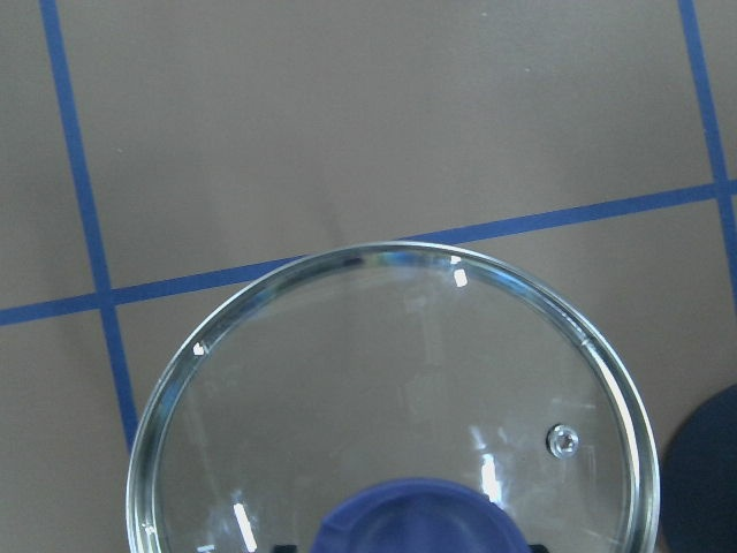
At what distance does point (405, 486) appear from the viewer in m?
0.15

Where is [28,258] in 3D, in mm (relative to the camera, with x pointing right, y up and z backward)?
(-215, 13, -336)

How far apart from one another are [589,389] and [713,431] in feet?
0.55

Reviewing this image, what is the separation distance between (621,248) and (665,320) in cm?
5.6

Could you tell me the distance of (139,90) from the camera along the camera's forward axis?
33.5 cm

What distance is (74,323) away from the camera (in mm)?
338

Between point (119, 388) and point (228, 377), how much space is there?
129mm

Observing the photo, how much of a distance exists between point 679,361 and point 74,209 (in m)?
0.40

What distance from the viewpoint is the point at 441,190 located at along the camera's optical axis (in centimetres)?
34.2

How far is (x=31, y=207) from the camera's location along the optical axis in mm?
335

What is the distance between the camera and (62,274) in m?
0.34

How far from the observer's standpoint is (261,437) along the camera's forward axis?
0.25m

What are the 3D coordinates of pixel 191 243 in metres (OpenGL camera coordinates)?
(-0.112, 0.022, -0.339)

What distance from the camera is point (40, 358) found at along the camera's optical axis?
338mm

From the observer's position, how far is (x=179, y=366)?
0.718 feet

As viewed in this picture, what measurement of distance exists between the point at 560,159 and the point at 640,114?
0.196ft

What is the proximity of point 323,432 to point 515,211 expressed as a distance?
18.6 cm

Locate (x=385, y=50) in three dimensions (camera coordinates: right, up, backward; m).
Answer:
(0.011, 0.145, -0.338)
